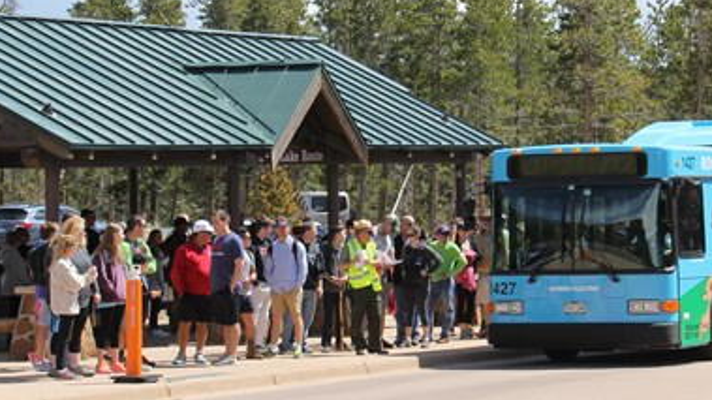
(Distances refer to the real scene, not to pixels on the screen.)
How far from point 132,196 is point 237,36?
3.90 m

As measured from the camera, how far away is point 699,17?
76.7 m

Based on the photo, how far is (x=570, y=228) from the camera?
24.1 m

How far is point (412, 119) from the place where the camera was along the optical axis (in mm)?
32124

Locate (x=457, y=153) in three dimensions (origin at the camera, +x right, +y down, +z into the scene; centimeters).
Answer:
(176, -82, 3212)

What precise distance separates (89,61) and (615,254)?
9.25 m

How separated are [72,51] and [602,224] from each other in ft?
30.5

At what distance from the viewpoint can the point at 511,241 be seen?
24.5 meters

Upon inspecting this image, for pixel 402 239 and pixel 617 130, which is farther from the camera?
pixel 617 130

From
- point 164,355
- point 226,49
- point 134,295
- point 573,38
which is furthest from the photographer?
point 573,38

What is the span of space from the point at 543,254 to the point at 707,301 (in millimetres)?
2250

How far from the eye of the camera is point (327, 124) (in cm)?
2953

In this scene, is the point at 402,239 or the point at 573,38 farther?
the point at 573,38

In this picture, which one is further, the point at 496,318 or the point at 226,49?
the point at 226,49

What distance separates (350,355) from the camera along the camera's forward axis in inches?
994

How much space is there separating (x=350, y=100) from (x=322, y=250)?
6.56 meters

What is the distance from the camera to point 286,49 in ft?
115

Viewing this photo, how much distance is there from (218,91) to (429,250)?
480 cm

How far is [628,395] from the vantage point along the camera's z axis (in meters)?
19.6

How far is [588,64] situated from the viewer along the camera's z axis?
70201 millimetres

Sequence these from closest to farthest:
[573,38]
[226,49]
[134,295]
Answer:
1. [134,295]
2. [226,49]
3. [573,38]

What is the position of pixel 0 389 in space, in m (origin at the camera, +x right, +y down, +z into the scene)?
(-3.84, 2.05, 20.20)

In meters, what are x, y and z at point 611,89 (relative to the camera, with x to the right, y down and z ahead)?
(9.81, -4.26, 70.71)
